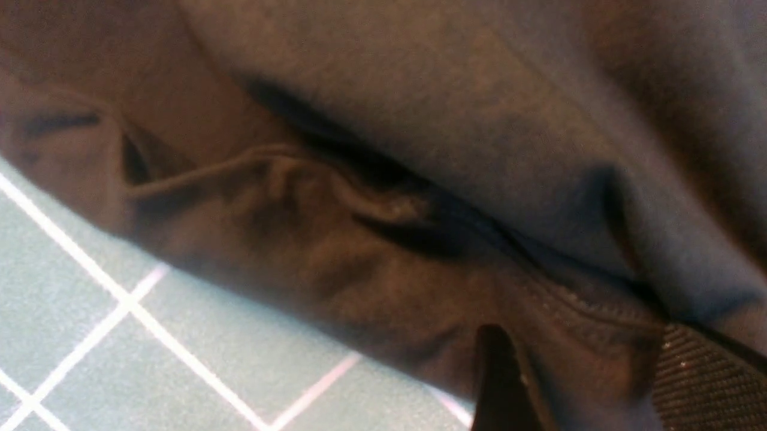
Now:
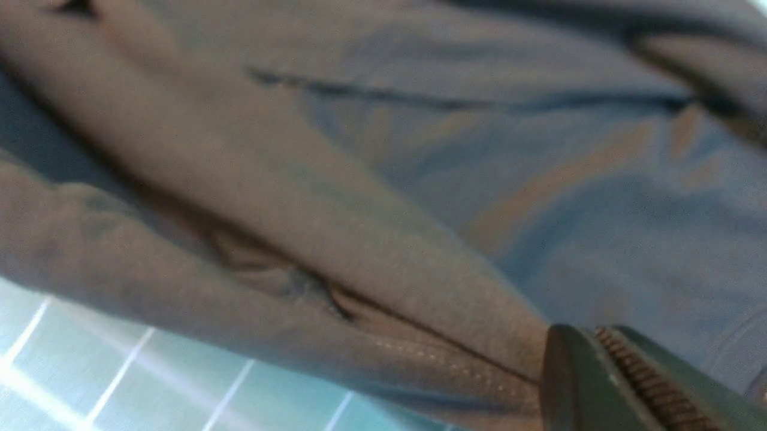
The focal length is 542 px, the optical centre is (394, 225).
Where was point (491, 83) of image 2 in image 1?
out of view
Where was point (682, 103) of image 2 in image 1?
out of view
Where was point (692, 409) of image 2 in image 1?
on the gripper
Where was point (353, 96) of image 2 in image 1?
out of view
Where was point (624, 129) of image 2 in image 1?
out of view
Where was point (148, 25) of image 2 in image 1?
out of view
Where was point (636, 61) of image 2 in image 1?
out of view
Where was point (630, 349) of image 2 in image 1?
on the gripper
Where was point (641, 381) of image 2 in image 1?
on the gripper
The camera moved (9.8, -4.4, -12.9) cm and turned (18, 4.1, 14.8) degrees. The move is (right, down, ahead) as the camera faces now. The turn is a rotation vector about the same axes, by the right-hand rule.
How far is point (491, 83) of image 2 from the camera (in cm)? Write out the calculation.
In image 1: out of view, so can't triangulate
Estimated depth ≈ 26.8 cm
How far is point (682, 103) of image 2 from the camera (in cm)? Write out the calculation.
In image 1: out of view, so can't triangulate
Estimated depth ≈ 28.1 cm
